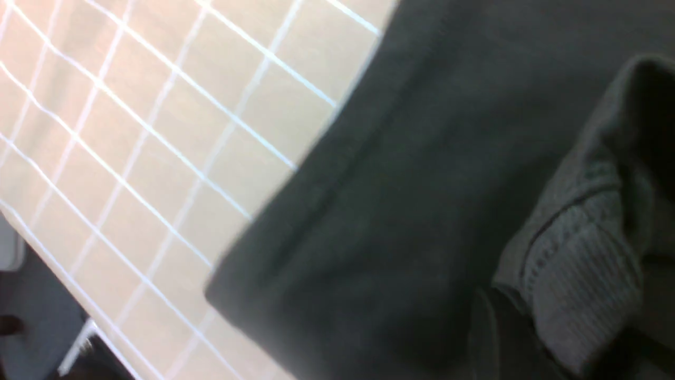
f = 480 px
Does point (x=162, y=17) appear closer to the camera than point (x=510, y=67) in this picture? Write 1 for yes and 0 for no. Answer: 0
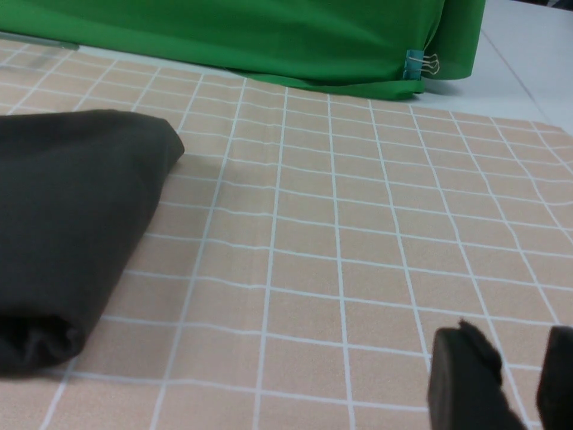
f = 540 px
Does point (x=514, y=154) appear closer to the camera than point (x=145, y=175) in this picture? Write 1 for yes and 0 for no. Answer: 0
